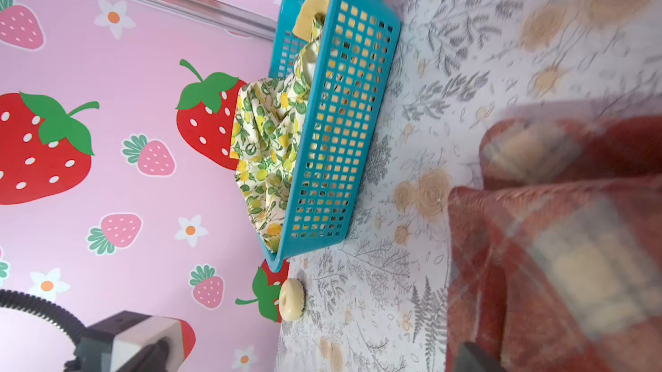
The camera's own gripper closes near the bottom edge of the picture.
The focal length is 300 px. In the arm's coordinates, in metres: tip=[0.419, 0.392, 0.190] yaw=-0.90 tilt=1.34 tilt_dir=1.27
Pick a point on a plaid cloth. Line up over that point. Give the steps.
Plaid cloth: pixel (598, 287)
Spot straight below the gripper: (575, 356)
Error right in the image ≈ 0.023 m
Error up in the image ≈ 0.025 m
Image right, in the arm's axes = (cos(yaw), sin(yaw)) = (cos(-0.90), sin(-0.90)) = (0.622, -0.783)
Image up, in the arm's axes = (-sin(yaw), cos(yaw)) = (0.783, 0.622)
Move = error right · image right + error up · image up = 0.023 · (0.622, -0.783) + 0.025 · (0.783, 0.622) = (0.034, -0.002) m
New position = tip + move = (0.419, 0.392) + (0.034, -0.002) = (0.453, 0.390) m
Length of the move = √(0.034² + (-0.002)²) = 0.034 m
Lined up already (within 0.02 m)? 0.034 ≥ 0.02, so no
